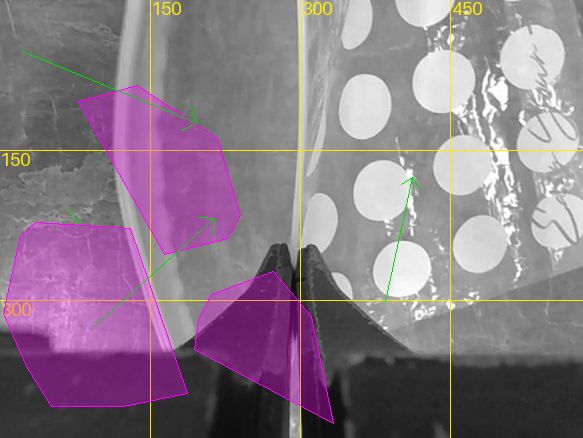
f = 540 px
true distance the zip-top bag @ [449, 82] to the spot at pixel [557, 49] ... 0.061 m.
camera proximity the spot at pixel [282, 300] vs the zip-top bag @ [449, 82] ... The spot at pixel [282, 300].
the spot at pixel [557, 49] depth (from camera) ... 0.270 m.
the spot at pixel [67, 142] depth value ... 0.260 m.
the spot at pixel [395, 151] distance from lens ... 0.266 m.
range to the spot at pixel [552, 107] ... 0.270 m.
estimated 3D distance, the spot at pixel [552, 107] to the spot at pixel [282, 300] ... 0.225 m.
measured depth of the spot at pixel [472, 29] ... 0.264 m.
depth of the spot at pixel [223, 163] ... 0.265 m.
